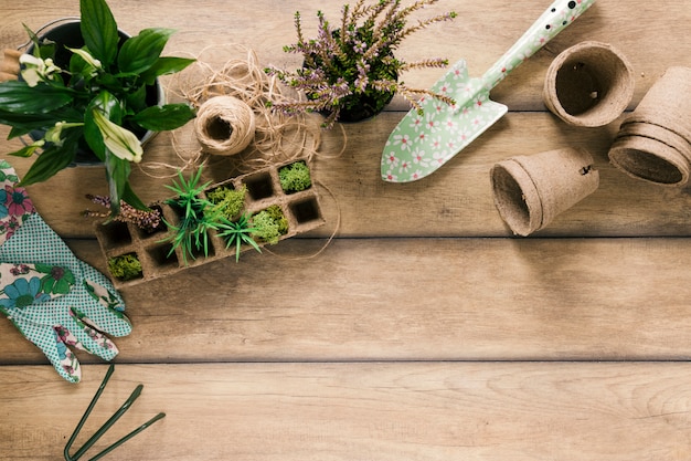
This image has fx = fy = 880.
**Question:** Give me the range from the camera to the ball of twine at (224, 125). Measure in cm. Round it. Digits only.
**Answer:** 79

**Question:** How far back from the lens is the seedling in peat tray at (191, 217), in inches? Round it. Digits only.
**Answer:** 30

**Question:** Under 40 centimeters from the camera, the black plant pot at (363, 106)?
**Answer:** No

